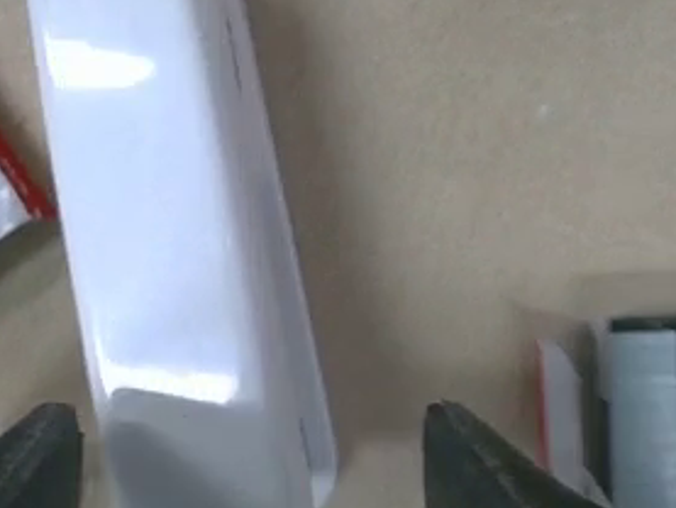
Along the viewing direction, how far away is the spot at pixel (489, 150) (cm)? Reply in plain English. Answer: Seen from the camera, the spot at pixel (489, 150) lies at a depth of 19.2 centimetres.
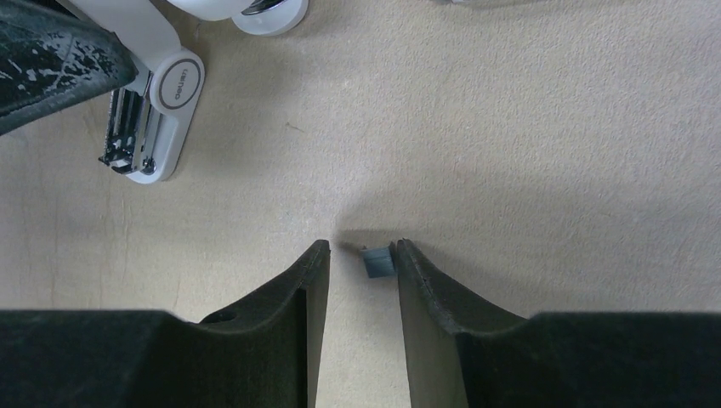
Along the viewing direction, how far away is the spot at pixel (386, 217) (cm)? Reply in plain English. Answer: Seen from the camera, the spot at pixel (386, 217) lies at a depth of 15.1 centimetres.
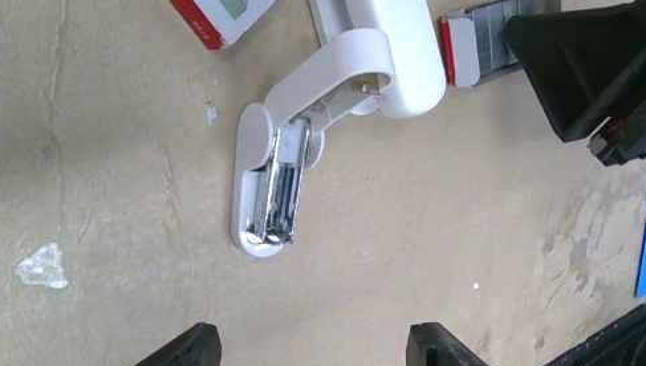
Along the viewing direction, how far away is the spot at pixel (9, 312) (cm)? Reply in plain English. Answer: Seen from the camera, the spot at pixel (9, 312) lies at a depth of 20.2 centimetres.
